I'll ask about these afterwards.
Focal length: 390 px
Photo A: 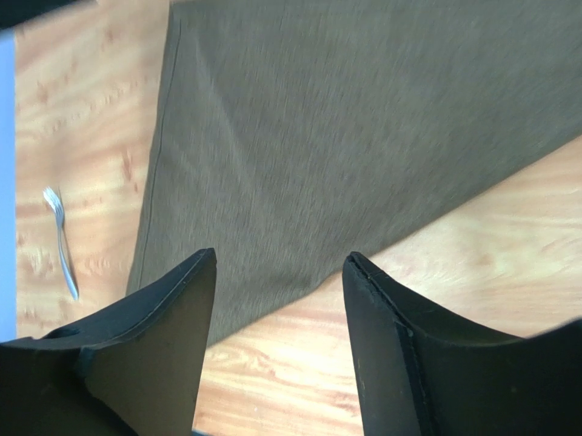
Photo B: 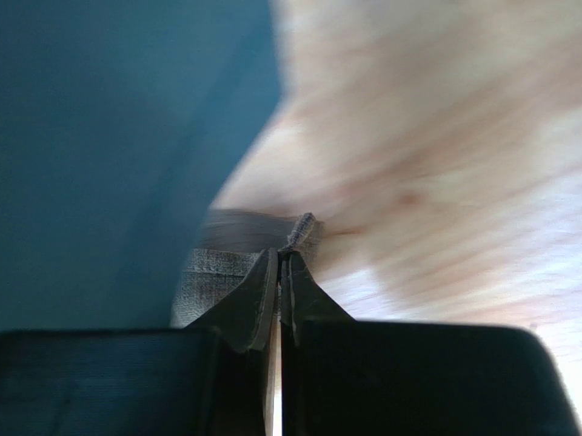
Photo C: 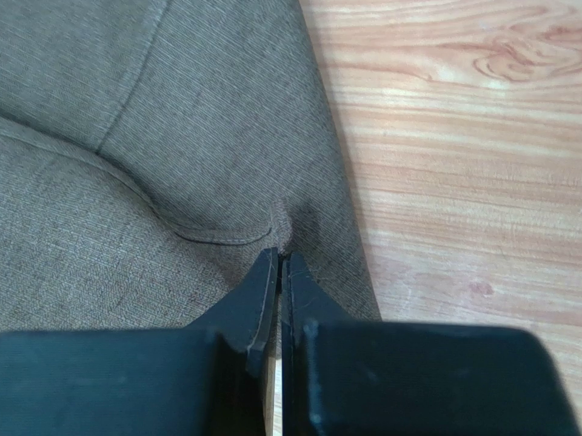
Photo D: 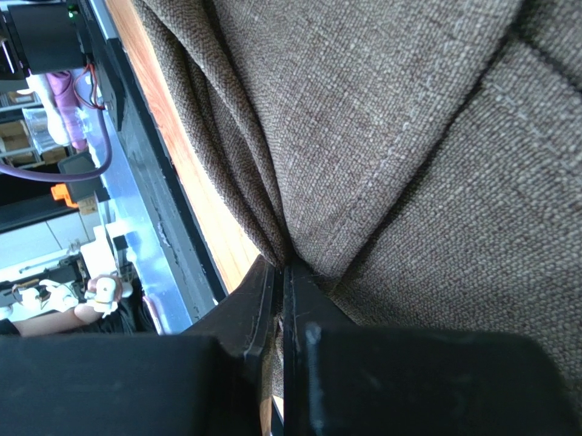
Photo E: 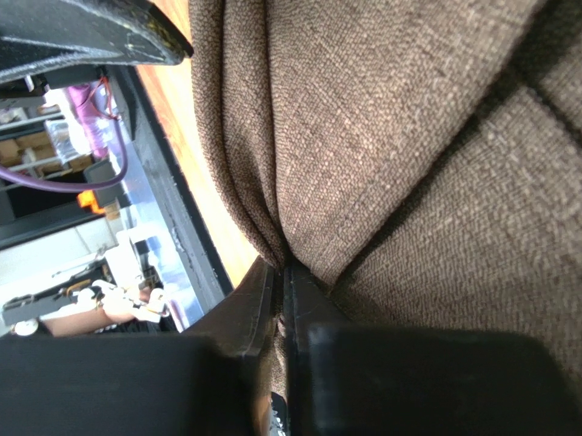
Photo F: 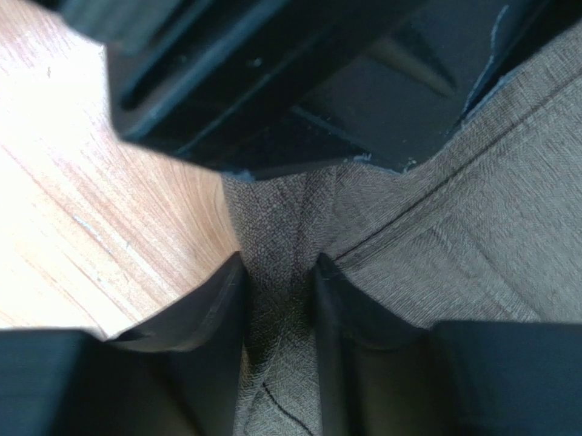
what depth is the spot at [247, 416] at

Maybe 167 mm.

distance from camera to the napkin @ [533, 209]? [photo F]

Estimated at 161 mm.

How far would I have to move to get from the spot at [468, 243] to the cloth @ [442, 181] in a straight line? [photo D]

Just about 14 mm.

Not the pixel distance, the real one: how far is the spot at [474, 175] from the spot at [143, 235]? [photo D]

~526 mm

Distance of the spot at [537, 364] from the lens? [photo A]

Depth: 42 mm.

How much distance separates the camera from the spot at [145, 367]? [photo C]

32 mm.

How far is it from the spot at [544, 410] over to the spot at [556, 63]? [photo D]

About 56 mm apart.

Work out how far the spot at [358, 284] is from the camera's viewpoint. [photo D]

That's 118 mm.

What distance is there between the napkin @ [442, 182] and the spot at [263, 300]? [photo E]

The distance is about 53 mm.

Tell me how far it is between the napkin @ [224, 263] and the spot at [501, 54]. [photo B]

162 mm

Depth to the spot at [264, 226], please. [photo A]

About 347 mm from the camera.

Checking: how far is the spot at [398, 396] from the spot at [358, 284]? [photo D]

Straight line: 88 mm.

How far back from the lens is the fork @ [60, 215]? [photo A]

Looks like 553 mm.

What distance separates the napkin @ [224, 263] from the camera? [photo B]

About 216 mm.

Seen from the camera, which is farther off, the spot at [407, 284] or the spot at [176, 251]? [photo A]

The spot at [176, 251] is farther.

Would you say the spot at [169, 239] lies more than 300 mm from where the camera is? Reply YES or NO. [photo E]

YES

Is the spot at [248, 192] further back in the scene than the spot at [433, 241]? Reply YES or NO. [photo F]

NO

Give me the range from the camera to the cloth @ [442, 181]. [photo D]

Roughly 84 mm from the viewpoint.

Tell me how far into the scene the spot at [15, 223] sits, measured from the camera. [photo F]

I'd say 135 mm.

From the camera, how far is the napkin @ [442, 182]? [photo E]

It's 77 mm away.

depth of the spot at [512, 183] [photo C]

Maybe 168 mm.

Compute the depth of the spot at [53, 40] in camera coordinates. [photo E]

Looks like 83 mm.

